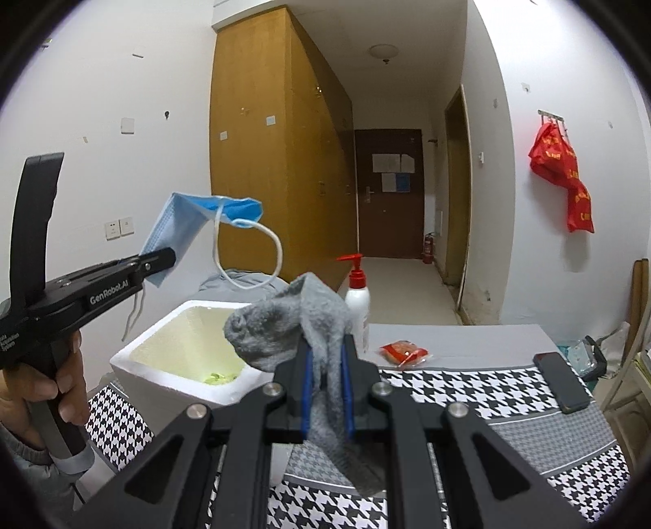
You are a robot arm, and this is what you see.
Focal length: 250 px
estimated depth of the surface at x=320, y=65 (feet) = 5.7
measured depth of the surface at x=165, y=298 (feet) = 4.0
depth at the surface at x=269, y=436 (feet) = 0.2
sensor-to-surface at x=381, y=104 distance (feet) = 10.3
